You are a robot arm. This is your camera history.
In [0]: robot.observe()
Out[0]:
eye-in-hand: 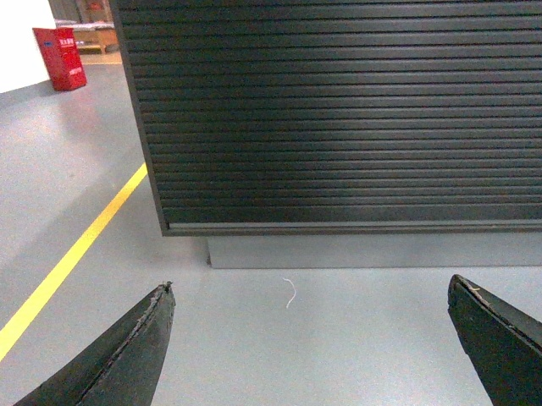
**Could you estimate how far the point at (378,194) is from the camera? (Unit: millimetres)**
768 millimeters.

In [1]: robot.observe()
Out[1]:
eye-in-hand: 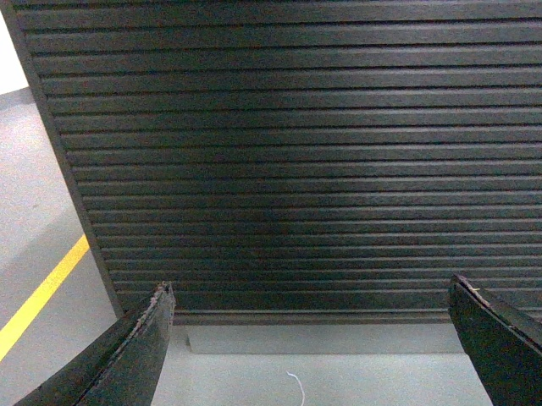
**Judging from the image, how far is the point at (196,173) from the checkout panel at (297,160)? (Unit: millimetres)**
131 millimeters.

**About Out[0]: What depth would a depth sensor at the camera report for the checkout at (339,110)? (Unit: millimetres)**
676 millimeters.

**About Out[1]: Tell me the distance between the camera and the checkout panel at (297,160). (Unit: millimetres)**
423 millimeters.

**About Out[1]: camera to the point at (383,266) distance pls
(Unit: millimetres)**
514 millimeters.

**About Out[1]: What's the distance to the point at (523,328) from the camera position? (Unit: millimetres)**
73 millimeters.

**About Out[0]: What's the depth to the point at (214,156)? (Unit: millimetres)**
729 millimeters.

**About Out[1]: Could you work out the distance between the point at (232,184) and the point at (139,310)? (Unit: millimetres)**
363 millimeters.

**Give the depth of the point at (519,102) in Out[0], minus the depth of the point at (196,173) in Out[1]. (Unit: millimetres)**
228 millimeters.

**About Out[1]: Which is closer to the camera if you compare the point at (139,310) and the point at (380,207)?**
The point at (139,310).

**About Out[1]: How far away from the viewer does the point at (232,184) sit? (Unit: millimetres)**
442 millimeters.

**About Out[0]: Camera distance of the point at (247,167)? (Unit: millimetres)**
740 millimeters.

